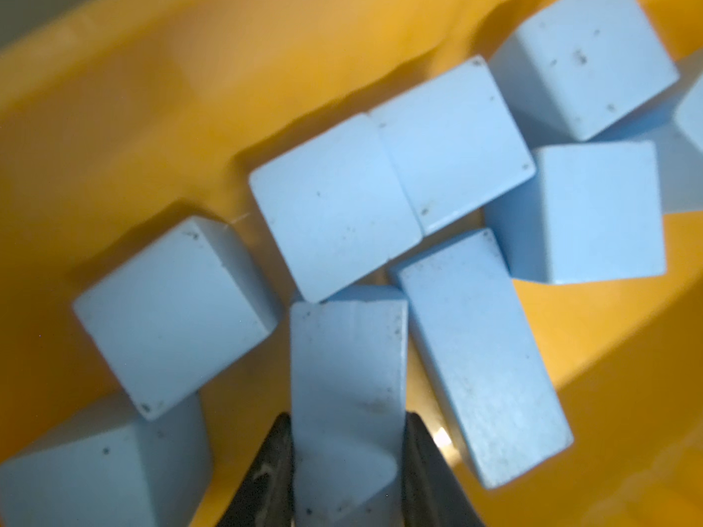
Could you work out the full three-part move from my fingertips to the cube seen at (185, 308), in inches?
left: 1.3 inches, up: 1.7 inches, back: 0.3 inches
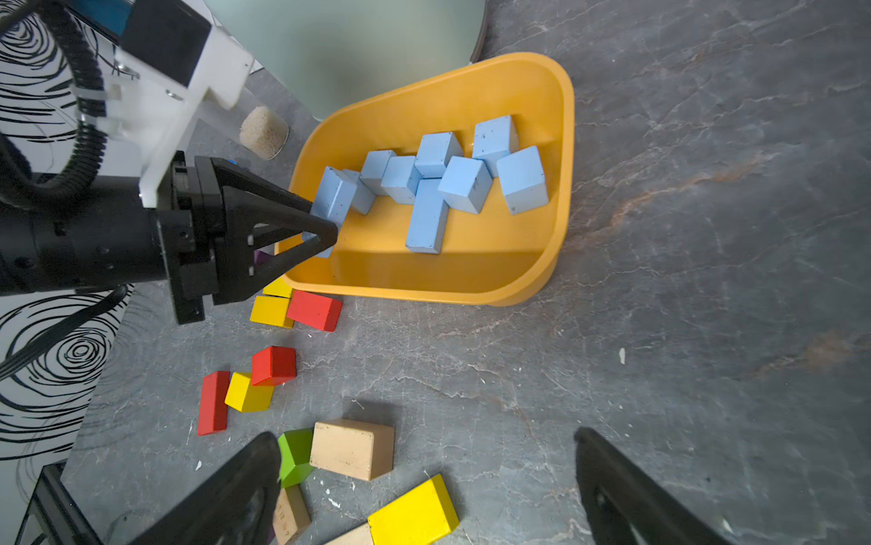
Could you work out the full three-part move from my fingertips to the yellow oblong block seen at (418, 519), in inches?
left: 0.2 inches, down: 5.6 inches, forward: 2.0 inches
